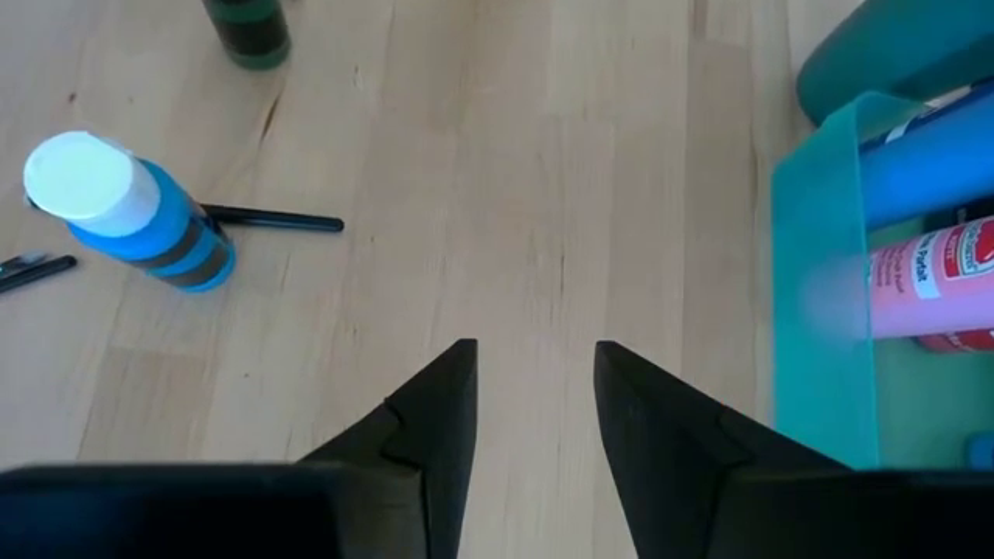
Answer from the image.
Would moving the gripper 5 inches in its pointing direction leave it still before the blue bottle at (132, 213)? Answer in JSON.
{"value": false}
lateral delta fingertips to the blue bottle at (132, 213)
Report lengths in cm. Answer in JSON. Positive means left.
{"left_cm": 12.2}
